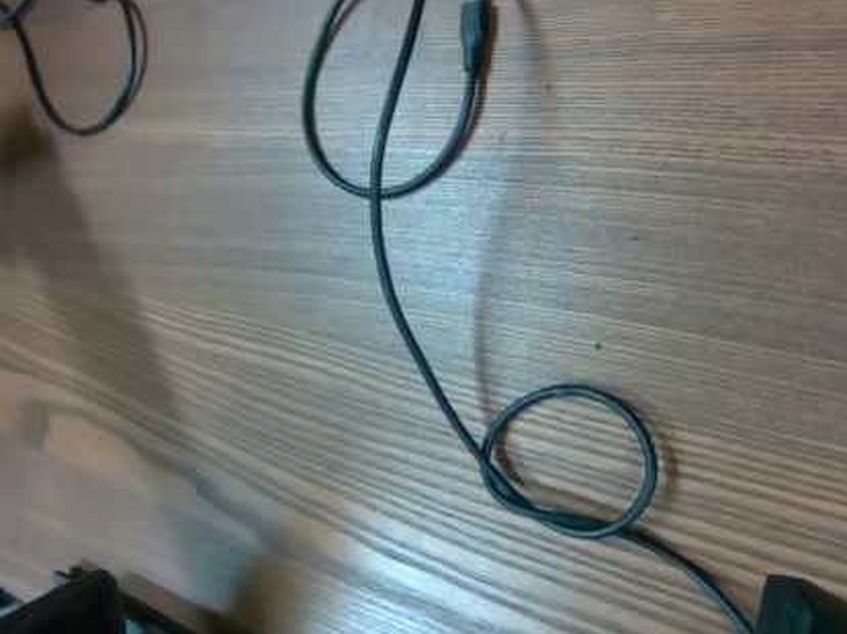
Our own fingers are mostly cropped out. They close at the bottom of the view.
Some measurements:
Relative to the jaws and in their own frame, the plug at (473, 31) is 1.0cm to the right, 8.7cm up and 33.5cm forward.
